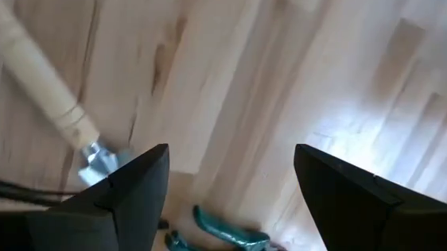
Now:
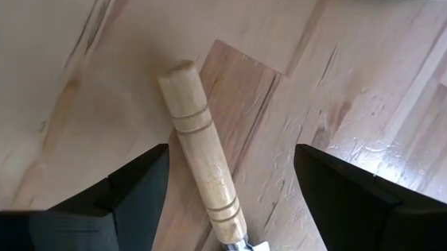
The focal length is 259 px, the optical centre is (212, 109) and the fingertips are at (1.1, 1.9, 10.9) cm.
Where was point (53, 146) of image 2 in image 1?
out of view
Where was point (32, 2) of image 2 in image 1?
out of view
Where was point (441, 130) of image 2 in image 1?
[290, 41]
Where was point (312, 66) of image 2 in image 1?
out of view
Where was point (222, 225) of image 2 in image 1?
[66, 132]
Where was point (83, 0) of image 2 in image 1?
out of view
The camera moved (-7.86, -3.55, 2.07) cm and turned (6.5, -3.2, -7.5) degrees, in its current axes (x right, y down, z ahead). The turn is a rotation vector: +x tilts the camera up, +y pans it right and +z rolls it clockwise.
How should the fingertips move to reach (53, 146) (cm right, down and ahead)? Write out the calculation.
Match in image 1: out of view, so can't triangulate
Depth by eye ≈ 10.7 cm
Right of the camera = (x - centre x) × depth / focal length = (53 - 212) × 10.7 / 259 = -6.6 cm
Down from the camera = (y - centre y) × depth / focal length = (146 - 109) × 10.7 / 259 = 1.5 cm
From the fingertips = (right, down, depth) - fingertips = (-6.6, 1.5, 10.7) - (1.1, 1.9, 10.9) = (-7.7, -0.4, -0.2) cm
Would the fingertips close on that exact spot? no
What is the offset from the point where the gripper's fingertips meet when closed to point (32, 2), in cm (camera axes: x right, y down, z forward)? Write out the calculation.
Match in image 1: out of view, so can't triangulate
Depth by eye ≈ 9.2 cm
Right of the camera = (x - centre x) × depth / focal length = (32 - 212) × 9.2 / 259 = -6.4 cm
Down from the camera = (y - centre y) × depth / focal length = (2 - 109) × 9.2 / 259 = -3.8 cm
From the fingertips = (right, down, depth) - fingertips = (-6.4, -3.8, 9.2) - (1.1, 1.9, 10.9) = (-7.5, -5.7, -1.7) cm
Would the fingertips close on that exact spot? no
